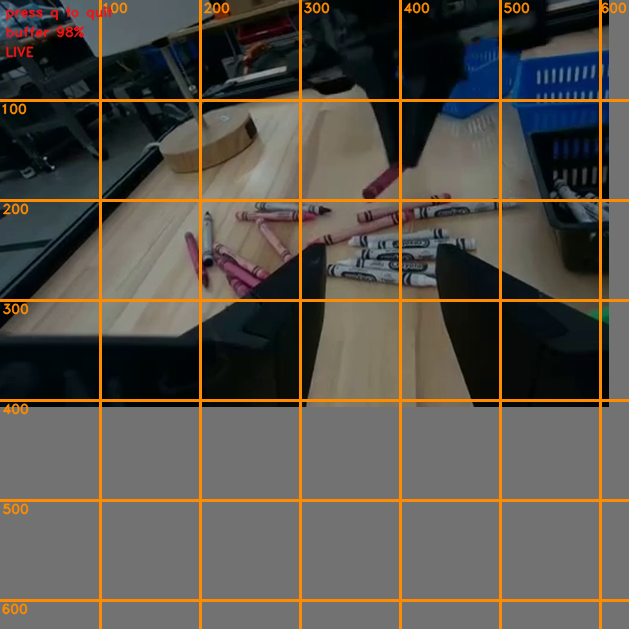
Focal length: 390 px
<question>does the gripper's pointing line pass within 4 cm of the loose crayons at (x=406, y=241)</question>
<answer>No.</answer>
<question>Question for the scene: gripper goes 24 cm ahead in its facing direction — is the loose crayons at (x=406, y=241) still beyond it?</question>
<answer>No.</answer>
